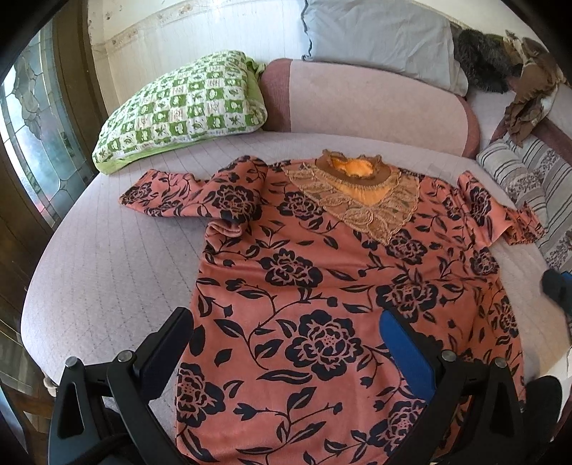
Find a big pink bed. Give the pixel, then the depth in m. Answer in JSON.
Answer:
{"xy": [107, 258], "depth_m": 0.286}

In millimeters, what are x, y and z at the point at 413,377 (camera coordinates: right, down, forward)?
(53, 55, 66)

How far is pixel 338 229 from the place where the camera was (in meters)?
0.316

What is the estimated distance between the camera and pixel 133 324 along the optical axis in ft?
0.718

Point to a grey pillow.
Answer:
[375,39]

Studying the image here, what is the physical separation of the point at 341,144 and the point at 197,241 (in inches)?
16.29

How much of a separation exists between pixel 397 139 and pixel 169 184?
0.636 m

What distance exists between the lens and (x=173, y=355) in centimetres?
7.9

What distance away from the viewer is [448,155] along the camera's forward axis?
0.503 metres

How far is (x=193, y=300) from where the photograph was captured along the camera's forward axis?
0.234 metres

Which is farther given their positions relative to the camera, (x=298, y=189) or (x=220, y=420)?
(x=298, y=189)

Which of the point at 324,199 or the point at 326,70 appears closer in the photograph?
the point at 324,199

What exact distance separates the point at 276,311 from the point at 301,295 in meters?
0.031

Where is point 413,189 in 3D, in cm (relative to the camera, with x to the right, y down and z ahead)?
(25.6, -10.7, 37.5)

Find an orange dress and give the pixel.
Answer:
[304, 286]

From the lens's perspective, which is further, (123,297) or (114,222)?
(114,222)

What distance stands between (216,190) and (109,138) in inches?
17.46

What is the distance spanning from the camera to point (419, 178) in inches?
15.60

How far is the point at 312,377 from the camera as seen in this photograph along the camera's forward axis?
183 millimetres

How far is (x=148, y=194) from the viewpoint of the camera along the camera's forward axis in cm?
39.2

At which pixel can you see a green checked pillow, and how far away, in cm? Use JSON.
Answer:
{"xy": [179, 107], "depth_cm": 42.8}
